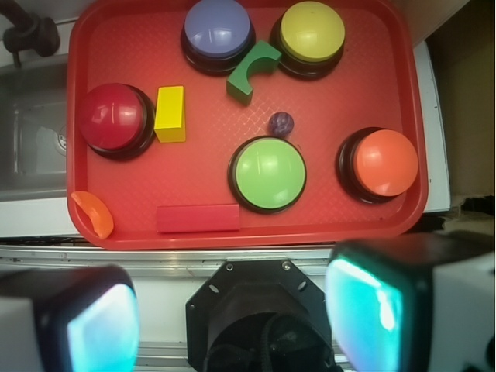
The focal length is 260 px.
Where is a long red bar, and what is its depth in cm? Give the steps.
Location: (198, 218)
Opposite edges: (156, 220), (239, 217)
Size in the image = √((239 − 156)² + (220 − 217)²) = 83 px
True size ≈ 9.0 cm
Depth = focal length × true size / size in the image = 260 × 9.0 / 83 = 28.2 cm
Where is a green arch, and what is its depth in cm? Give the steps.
Location: (252, 70)
Opposite edges: (233, 96), (272, 45)
Size in the image = √((272 − 233)² + (96 − 45)²) = 64 px
True size ≈ 6.8 cm
Depth = focal length × true size / size in the image = 260 × 6.8 / 64 = 27.6 cm
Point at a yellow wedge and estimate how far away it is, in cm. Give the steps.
Location: (170, 113)
Opposite edges: (170, 87), (170, 142)
Size in the image = 142 − 87 = 55 px
True size ≈ 6.2 cm
Depth = focal length × true size / size in the image = 260 × 6.2 / 55 = 29.3 cm
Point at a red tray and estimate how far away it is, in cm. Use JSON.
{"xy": [84, 93], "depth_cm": 29.3}
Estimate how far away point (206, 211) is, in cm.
27.6
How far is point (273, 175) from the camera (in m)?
0.261
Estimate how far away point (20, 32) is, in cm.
26.6
